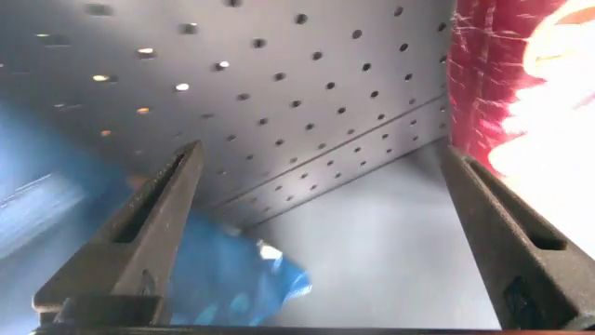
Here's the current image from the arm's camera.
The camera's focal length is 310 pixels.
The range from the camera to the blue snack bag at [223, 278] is 19.0 cm.
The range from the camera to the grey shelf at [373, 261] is 23.9 cm.
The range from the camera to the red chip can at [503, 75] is 11.1 cm.
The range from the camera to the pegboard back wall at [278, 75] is 17.3 cm.
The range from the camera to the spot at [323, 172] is 24.8 cm.
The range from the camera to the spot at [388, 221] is 24.7 cm.
